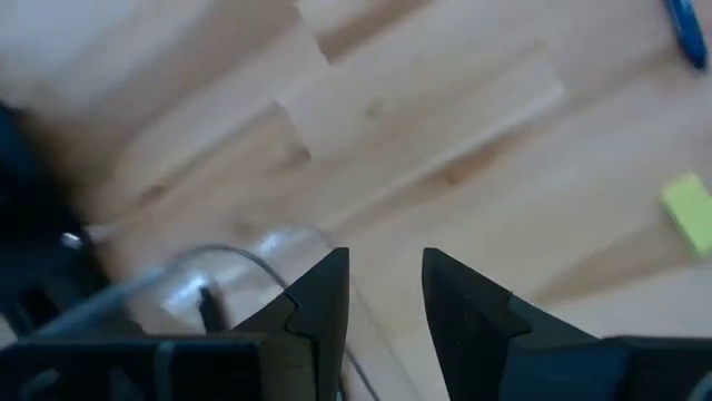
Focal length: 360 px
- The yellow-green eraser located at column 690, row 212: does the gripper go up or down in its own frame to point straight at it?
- down
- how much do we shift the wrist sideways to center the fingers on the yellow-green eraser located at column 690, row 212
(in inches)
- right: 7.4 inches
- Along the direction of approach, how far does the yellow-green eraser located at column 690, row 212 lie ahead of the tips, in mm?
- about 104 millimetres
